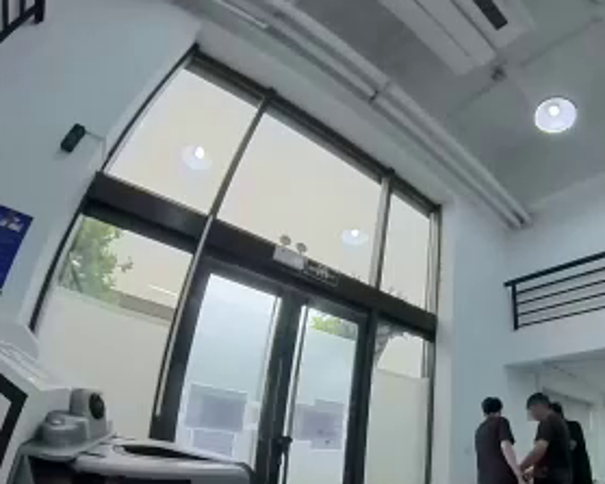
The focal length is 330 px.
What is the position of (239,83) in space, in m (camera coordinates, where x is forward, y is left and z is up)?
(3.582, 0.699, 1.606)

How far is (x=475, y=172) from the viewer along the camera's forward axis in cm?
402.2

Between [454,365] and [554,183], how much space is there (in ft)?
10.71

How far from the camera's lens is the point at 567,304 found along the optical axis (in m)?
3.14

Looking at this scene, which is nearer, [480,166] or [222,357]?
[222,357]

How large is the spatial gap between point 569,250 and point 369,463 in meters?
3.73

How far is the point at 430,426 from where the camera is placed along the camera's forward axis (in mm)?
2904

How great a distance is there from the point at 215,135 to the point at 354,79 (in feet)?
4.99

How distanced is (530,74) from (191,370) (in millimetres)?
5041

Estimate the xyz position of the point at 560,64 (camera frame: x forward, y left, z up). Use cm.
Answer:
(341.6, -303.1, 263.7)

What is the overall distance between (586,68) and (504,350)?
409.8 cm

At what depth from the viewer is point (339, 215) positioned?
355.3 centimetres

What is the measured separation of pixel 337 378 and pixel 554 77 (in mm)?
4702

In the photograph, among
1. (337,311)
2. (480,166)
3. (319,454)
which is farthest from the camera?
(480,166)

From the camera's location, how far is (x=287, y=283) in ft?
9.49

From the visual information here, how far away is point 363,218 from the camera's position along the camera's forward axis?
370.1 centimetres

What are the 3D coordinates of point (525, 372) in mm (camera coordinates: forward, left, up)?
(3595, -3053, -1747)

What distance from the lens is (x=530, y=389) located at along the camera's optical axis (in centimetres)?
350.2

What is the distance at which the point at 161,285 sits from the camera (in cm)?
250.4

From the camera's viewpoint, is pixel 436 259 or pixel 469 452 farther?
pixel 436 259

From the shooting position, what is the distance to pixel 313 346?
2.77 m

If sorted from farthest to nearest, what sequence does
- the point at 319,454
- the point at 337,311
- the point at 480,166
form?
1. the point at 480,166
2. the point at 337,311
3. the point at 319,454

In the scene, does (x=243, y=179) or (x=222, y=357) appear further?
(x=243, y=179)
